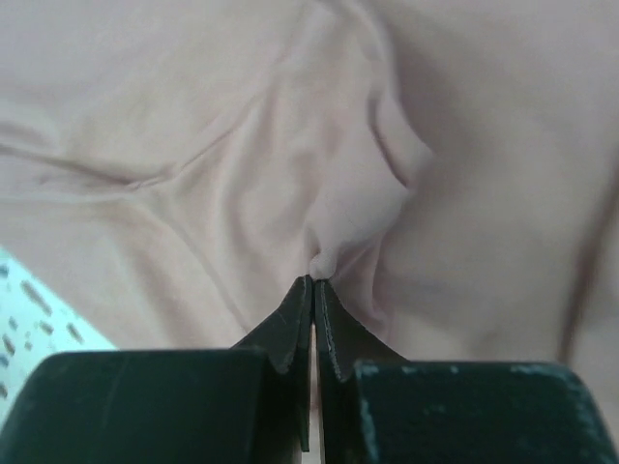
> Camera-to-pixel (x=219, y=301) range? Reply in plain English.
That's 19.4 centimetres.
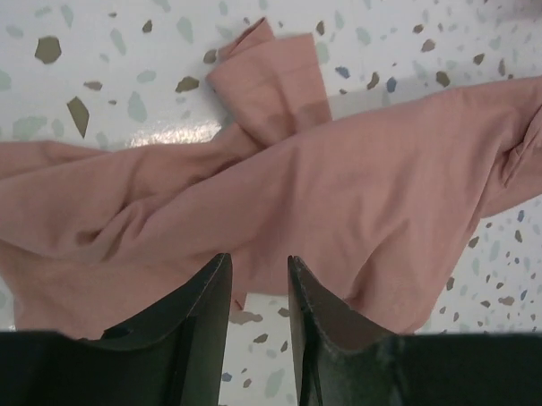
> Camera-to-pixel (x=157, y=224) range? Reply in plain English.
That's 22.5 centimetres.
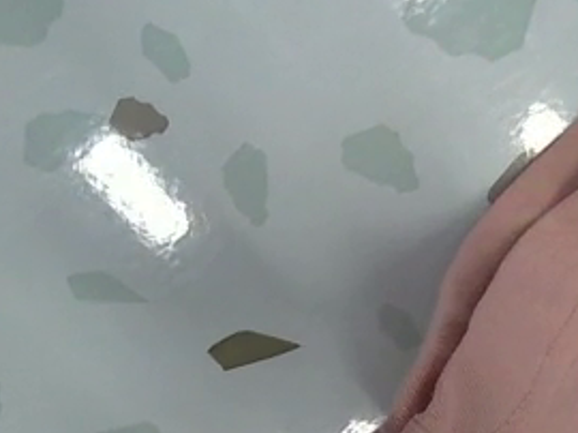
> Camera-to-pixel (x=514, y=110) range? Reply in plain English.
That's 17.1 centimetres.
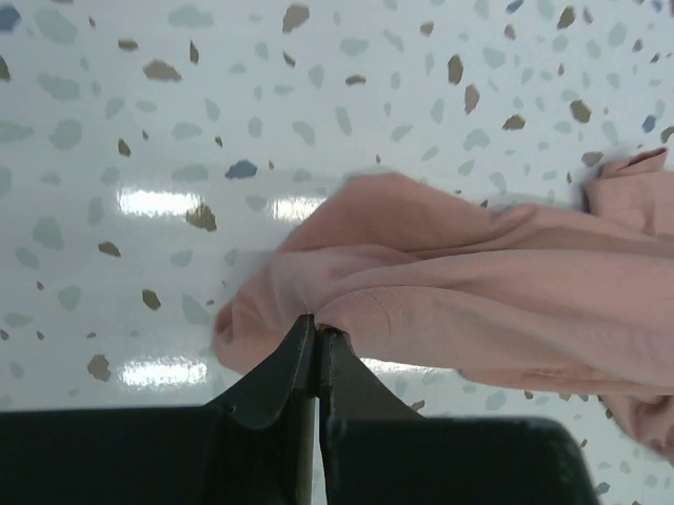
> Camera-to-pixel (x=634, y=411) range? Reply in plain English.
That's 34.5 centimetres.
